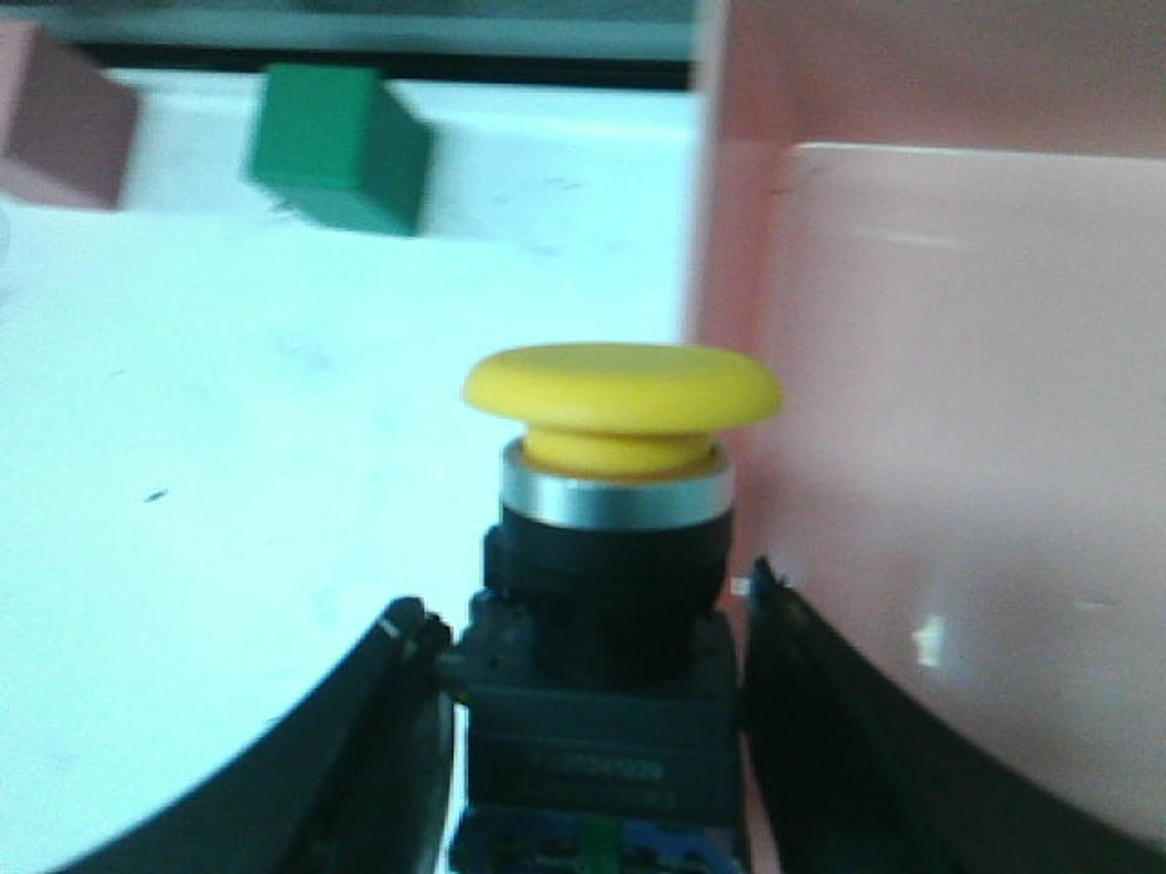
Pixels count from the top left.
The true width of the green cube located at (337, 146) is 6.6 centimeters.
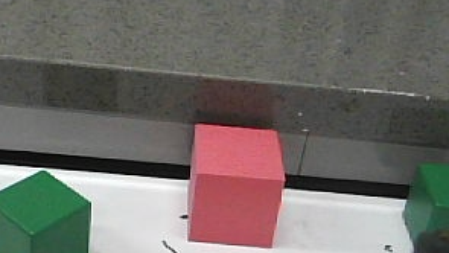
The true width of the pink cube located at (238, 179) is 6.0 centimeters.
